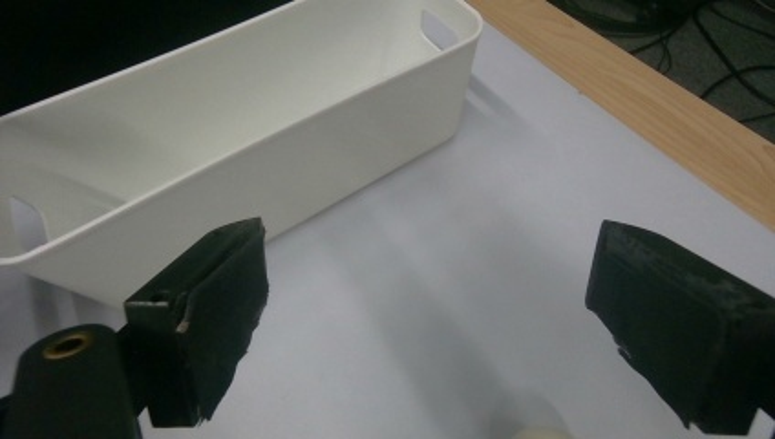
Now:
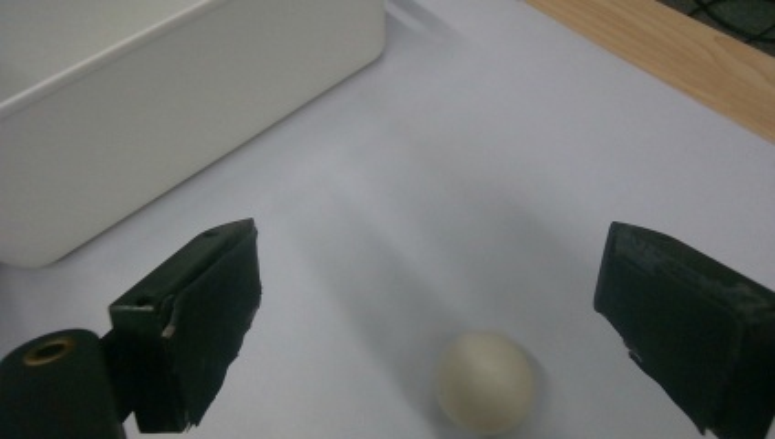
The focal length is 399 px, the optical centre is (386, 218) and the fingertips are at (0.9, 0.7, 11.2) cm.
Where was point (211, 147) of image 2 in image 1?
[300, 212]
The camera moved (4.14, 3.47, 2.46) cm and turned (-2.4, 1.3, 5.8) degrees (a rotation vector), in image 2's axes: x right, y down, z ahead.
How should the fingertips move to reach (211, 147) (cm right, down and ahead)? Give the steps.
Match in image 1: (300, 212)
Lens distortion: small
Without the rotation = (300, 212) rotated by (2.4, -1.3, -5.8) degrees = (289, 204)
Shift in x = 289 − 211 = 78 px
Pixels from centre = 289 − 386 = -97 px
Depth = (focal length × move right − pixels from centre × move ahead) ÷ shift = (399 × 4.14 − (-97) × 2.46) ÷ 78 = (1651.86 − (-238.62)) ÷ 78 = 1890.48 ÷ 78 = 24.2 cm
Right of the camera = (x − centre x) × depth ÷ focal length = (211 − 386) × 24.2 ÷ 399 = -10.6 cm
Down from the camera = (y − centre y) × depth ÷ focal length = (147 − 218) × 24.2 ÷ 399 = -4.3 cm
From the fingertips = (right, down, depth) − fingertips = (-10.6, -4.3, 24.2) − (0.9, 0.7, 11.2) = (-11.5, -5.0, 13.0) cm
Between the fingers? no
